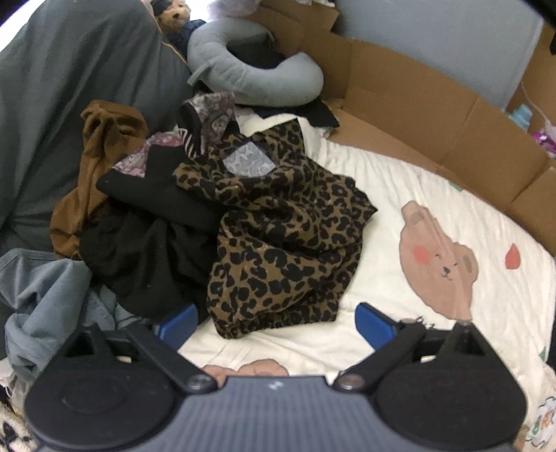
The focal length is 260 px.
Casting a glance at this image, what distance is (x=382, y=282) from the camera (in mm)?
403

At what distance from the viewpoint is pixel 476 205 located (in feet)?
1.494

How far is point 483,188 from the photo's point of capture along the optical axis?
1.402 ft

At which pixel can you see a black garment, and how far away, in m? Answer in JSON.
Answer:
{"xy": [146, 250], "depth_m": 0.292}

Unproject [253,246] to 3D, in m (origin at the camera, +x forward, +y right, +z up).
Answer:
(0.302, -0.025, -0.005)

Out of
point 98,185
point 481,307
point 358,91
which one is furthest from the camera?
point 358,91

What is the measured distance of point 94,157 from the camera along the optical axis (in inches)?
11.16

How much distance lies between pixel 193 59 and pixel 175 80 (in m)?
0.054

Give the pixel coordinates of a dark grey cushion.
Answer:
(69, 87)

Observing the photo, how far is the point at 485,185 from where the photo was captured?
0.418m

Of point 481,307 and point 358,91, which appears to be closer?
point 481,307

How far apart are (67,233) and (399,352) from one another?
1.451 feet

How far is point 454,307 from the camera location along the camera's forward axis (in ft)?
1.220

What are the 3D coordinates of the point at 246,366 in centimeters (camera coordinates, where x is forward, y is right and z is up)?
(34.8, -4.2, -18.4)

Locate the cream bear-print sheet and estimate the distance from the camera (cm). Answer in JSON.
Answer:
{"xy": [417, 194], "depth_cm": 46.6}

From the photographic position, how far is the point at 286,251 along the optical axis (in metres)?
0.307

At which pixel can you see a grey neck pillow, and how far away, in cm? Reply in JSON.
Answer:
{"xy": [250, 69], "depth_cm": 39.1}

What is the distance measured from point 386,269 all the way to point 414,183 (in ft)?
0.698

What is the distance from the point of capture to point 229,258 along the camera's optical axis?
0.302m

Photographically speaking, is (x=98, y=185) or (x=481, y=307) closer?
(x=98, y=185)

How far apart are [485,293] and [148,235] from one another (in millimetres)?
598

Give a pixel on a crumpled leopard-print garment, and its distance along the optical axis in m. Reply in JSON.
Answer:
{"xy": [285, 243], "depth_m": 0.308}
